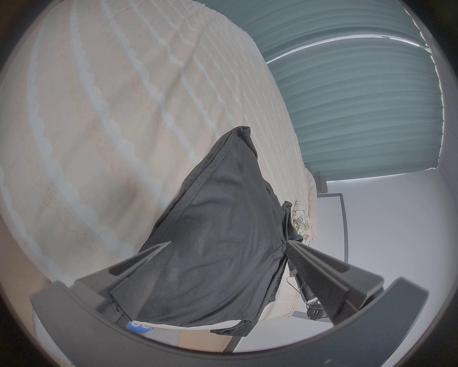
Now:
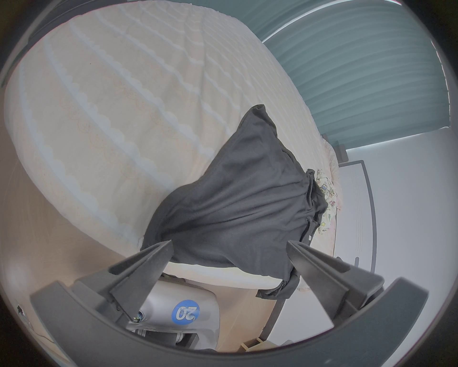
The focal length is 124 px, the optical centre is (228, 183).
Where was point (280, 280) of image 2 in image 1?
[238, 321]
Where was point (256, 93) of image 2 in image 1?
[242, 112]
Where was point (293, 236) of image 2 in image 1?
[257, 277]
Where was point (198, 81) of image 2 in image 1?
[168, 84]
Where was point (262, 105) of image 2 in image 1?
[248, 128]
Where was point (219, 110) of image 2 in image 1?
[185, 125]
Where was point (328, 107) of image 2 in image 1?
[316, 139]
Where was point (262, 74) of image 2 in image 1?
[256, 94]
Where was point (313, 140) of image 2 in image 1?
[296, 169]
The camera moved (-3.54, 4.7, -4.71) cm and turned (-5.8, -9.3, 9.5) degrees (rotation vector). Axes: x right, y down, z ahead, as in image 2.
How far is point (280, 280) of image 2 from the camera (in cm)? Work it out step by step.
In image 1: (238, 321)
Lens distortion: too large to triangulate
Estimated depth ~ 28.6 cm
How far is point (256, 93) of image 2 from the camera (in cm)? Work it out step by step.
In image 1: (242, 112)
Lens distortion: too large to triangulate
Estimated depth ~ 33.0 cm
